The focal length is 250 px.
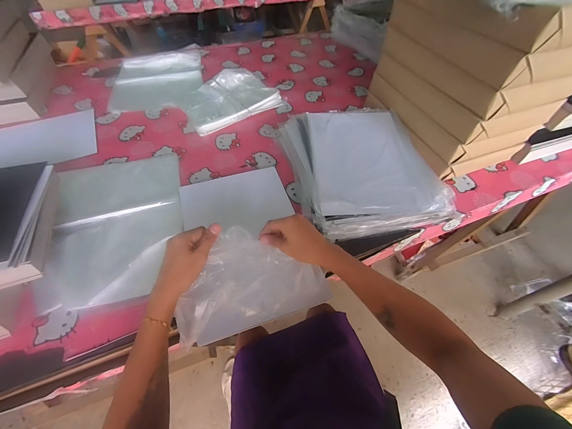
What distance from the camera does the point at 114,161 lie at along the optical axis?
2.361 ft

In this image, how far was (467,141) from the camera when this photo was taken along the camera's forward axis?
0.58 meters

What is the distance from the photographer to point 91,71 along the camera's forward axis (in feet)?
3.45

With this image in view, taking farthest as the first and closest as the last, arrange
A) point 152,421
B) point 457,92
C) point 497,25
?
1. point 457,92
2. point 497,25
3. point 152,421

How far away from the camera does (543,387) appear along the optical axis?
1.21 meters

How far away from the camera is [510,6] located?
407 millimetres

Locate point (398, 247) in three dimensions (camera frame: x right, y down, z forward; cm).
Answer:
(27.9, 8.1, 62.0)

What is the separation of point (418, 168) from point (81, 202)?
832mm

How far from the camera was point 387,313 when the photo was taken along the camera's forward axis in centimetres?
37.6

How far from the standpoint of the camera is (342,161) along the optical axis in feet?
2.11

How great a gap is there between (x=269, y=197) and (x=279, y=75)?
69.3cm

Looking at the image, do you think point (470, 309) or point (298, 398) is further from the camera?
point (470, 309)

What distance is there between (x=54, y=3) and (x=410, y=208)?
246.0cm

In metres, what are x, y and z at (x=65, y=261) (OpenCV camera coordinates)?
(-0.445, 0.095, 0.508)

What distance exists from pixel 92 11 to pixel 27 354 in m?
2.21

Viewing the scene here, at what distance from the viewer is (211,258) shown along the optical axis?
410mm

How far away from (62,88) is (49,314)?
37.15 inches

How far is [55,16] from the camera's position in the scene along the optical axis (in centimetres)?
165.3

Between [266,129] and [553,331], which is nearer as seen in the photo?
[266,129]

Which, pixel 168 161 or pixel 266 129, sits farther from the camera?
pixel 266 129

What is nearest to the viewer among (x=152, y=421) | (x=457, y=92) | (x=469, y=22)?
(x=152, y=421)

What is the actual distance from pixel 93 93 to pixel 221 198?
2.544 feet

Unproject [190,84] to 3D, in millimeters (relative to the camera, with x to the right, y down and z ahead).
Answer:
(-365, -496, 958)
